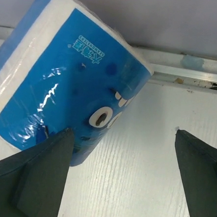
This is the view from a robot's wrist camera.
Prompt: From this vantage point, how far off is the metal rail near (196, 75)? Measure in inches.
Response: 9.4 in

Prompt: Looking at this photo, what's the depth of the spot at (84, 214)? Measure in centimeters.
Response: 25.5 cm

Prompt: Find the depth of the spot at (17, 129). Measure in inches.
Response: 5.7 in

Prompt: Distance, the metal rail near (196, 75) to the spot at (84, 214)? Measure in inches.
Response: 8.3 in

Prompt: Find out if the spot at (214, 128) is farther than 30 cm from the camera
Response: No

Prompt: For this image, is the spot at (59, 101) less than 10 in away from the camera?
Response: Yes

